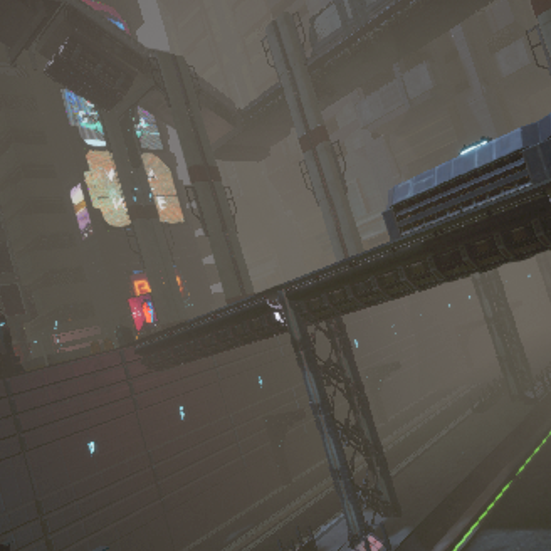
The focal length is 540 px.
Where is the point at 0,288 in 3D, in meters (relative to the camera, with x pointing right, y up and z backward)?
(-18.06, -0.84, -39.52)

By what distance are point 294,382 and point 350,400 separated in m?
15.3

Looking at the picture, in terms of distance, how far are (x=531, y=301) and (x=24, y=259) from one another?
62218mm

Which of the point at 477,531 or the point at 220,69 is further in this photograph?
the point at 220,69

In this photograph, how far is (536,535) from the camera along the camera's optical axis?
21093 millimetres

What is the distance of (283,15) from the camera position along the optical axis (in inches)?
1408

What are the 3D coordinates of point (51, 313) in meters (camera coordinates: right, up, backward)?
(-17.67, -3.06, -46.87)

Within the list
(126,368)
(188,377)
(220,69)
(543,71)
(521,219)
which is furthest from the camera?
(220,69)

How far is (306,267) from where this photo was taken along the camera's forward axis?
237 ft

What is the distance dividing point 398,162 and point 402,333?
16.9m

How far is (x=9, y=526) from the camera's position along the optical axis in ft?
88.8

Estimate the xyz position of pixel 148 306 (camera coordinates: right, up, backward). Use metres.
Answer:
(-10.11, -2.57, -46.76)

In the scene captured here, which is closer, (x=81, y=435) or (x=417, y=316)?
(x=81, y=435)

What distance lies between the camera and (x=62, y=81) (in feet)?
123

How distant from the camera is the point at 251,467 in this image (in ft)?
120

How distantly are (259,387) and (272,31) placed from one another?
80.5 feet

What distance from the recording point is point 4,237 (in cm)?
4043

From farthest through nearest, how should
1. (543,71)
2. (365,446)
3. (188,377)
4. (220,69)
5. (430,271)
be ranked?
(220,69) → (543,71) → (188,377) → (365,446) → (430,271)

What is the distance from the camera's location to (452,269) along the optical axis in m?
18.6

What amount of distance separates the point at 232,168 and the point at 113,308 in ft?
116

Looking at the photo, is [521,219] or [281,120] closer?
[521,219]

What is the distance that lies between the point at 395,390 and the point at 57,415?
29.7 metres

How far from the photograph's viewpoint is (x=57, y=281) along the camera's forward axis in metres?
46.2
